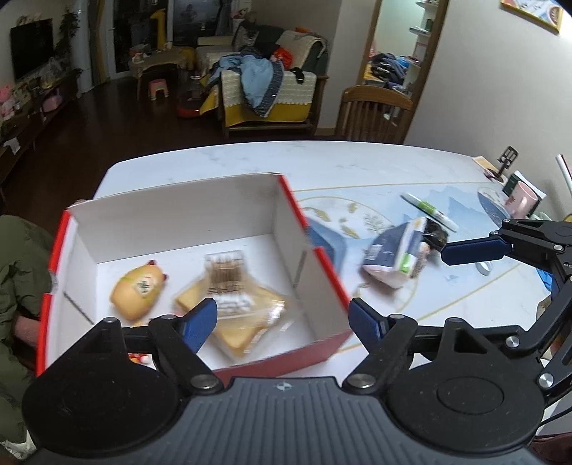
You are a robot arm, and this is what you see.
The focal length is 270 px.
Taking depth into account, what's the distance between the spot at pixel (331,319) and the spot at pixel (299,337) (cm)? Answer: 7 centimeters
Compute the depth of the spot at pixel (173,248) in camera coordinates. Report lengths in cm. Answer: 36 centimeters
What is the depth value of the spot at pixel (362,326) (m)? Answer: 0.12 meters
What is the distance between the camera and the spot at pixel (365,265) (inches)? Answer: 14 inches
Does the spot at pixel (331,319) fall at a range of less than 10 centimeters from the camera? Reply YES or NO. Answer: NO
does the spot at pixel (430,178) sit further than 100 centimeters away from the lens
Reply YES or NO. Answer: NO
